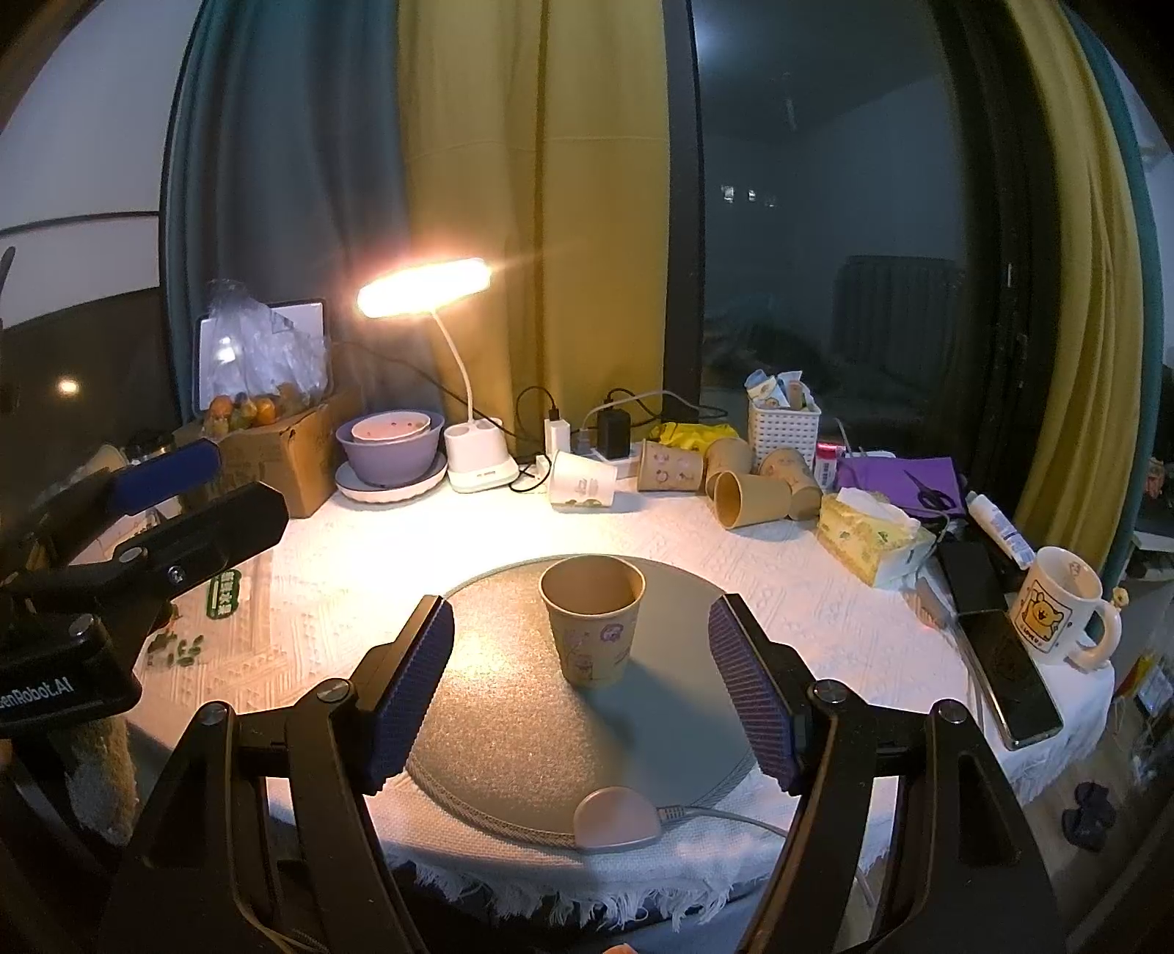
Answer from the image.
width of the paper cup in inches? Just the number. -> 2.4
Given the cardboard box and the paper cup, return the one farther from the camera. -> cardboard box
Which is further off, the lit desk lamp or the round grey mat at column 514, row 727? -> lit desk lamp
